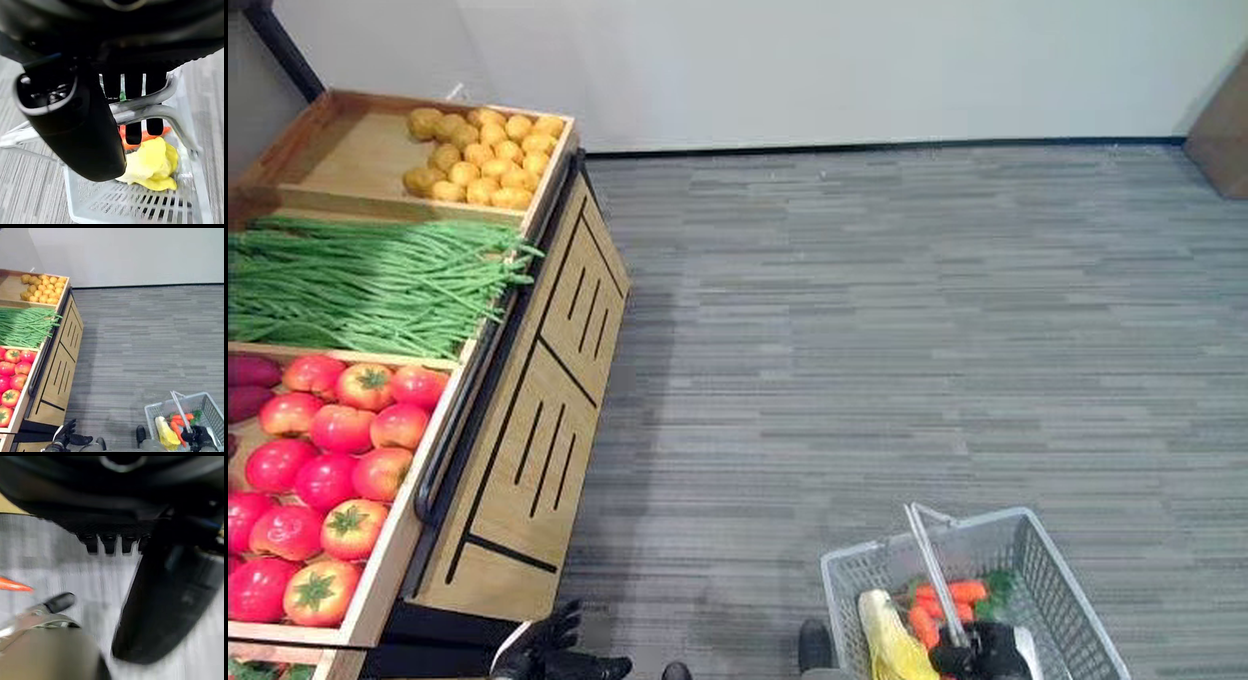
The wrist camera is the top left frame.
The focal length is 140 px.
**Question:** What depth does the camera see the spot at [4, 209] at in millimetres?
**Answer:** 752

**Question:** How far is the spot at [142, 149] from the spot at [7, 187] in millimetres?
**Answer:** 828

**Question:** Of the two, the spot at [103, 167] and the spot at [4, 116], which one is farther back?
**Answer:** spot at [4, 116]

**Question:** How far away from the viewer does the spot at [7, 113] sit in millimetres?
**Answer:** 1106

